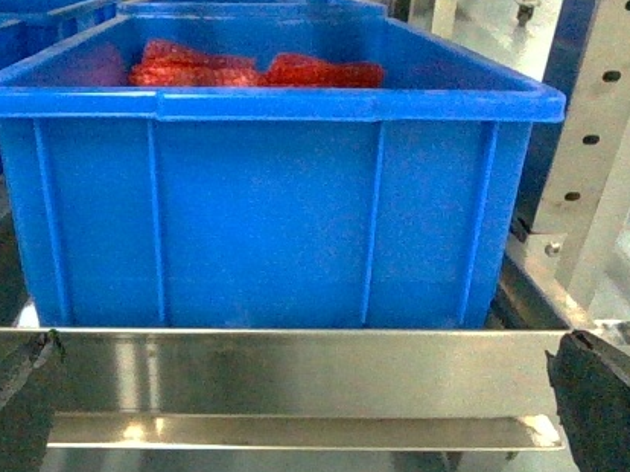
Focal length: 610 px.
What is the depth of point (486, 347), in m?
0.35
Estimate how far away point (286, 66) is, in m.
0.71
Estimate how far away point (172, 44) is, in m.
0.76
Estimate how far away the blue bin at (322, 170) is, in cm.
36.2
